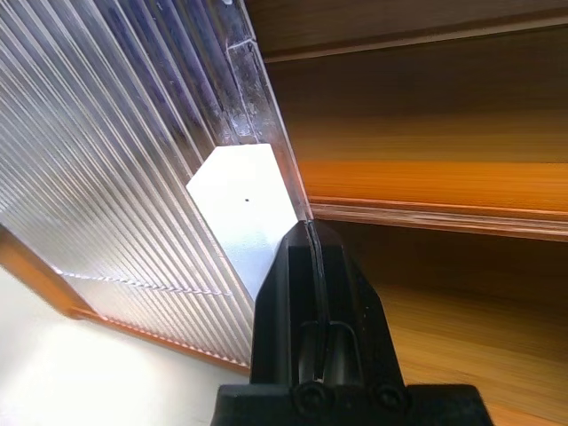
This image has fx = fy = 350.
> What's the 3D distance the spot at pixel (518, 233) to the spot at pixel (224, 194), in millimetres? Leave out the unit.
228
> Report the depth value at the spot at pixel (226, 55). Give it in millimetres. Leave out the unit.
98
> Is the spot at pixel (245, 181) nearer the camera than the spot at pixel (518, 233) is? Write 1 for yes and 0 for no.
1
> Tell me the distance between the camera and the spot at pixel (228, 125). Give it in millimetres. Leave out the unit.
111
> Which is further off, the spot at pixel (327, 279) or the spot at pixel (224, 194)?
spot at pixel (224, 194)
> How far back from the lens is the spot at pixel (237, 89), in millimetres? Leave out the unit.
104
